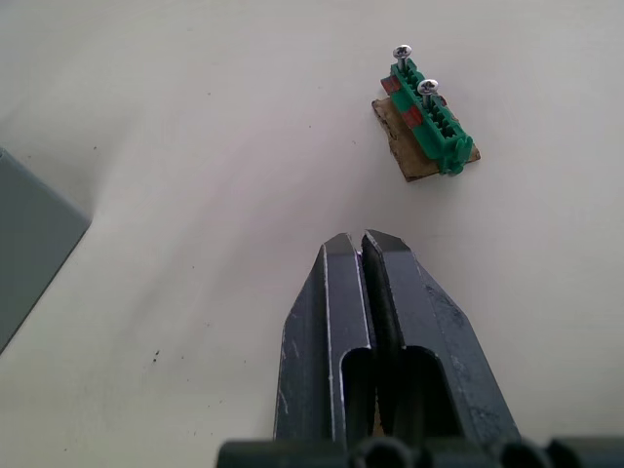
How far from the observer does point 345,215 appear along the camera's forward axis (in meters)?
0.127

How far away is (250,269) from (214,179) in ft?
0.131

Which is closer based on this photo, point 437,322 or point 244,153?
point 437,322

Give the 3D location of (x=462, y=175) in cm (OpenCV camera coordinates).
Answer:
(4.9, -1.8, 12.7)

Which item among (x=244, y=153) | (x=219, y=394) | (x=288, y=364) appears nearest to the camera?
(x=288, y=364)

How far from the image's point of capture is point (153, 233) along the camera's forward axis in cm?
13.3

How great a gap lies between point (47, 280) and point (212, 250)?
60mm

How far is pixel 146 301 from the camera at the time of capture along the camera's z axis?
120mm

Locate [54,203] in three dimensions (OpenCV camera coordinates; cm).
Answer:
(-8.8, -1.0, 12.8)

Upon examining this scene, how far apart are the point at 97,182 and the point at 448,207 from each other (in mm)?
131

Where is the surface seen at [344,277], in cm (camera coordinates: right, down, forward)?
(0.6, 0.9, 7.3)

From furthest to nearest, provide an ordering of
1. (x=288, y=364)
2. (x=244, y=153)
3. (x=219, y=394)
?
(x=244, y=153) → (x=219, y=394) → (x=288, y=364)

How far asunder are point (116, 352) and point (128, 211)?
0.170 feet

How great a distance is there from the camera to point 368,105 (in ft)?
0.486

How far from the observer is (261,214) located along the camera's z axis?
130 millimetres

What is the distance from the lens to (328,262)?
0.258 feet

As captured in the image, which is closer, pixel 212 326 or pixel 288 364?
pixel 288 364

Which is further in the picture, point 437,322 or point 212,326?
point 212,326

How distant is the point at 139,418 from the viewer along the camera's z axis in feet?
0.334

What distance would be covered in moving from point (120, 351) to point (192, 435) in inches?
1.37

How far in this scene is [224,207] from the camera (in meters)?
0.133

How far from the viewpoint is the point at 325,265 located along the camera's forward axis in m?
0.078
